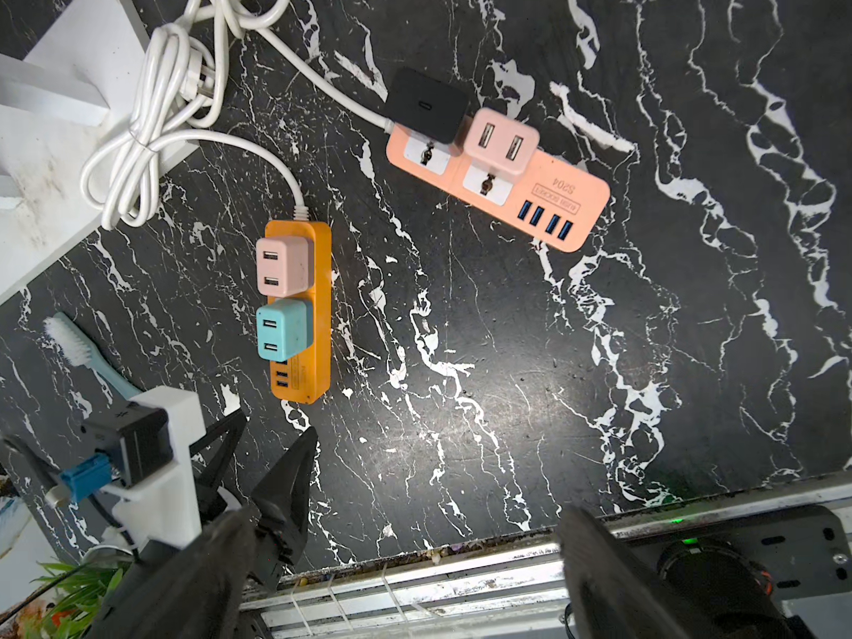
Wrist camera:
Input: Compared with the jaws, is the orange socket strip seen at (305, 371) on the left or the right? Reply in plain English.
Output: Compared with the jaws, the orange socket strip seen at (305, 371) is off to the left.
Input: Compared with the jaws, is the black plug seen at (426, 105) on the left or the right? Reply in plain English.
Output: Compared with the jaws, the black plug seen at (426, 105) is off to the right.
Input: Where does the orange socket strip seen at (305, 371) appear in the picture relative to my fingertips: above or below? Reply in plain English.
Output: The orange socket strip seen at (305, 371) appears above the fingertips in the picture.
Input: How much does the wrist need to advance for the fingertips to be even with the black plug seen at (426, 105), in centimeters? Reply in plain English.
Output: In the gripper's forward direction, the gap from the tips to the black plug seen at (426, 105) measures 18.2 centimeters.
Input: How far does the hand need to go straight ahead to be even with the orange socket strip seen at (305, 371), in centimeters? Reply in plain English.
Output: Along the gripper's pointing direction, the orange socket strip seen at (305, 371) lies ahead of the fingertips by 21.7 centimeters.
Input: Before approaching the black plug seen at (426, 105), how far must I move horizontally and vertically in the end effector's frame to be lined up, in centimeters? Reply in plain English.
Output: To center the black plug seen at (426, 105) on the tool axis, the gripper moves 1.0 centimeters right and 10.1 centimeters up.
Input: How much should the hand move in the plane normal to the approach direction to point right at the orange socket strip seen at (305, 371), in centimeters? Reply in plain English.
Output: The in-plane displacement from the gripper axis to the orange socket strip seen at (305, 371) amounts to 9.6 centimeters left and 9.9 centimeters down.
